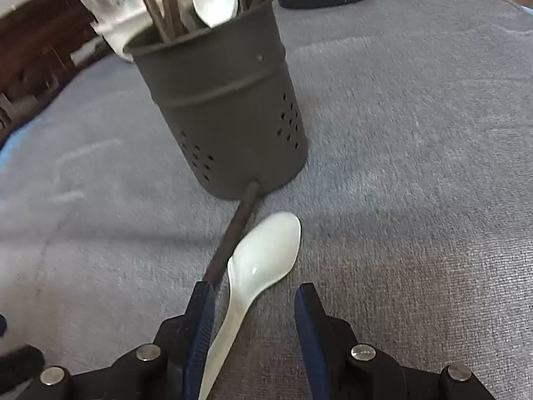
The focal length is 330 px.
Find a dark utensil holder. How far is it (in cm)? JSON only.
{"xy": [222, 90], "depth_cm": 13.7}
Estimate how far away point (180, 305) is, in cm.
15.4
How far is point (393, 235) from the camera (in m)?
0.14
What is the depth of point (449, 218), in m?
0.14
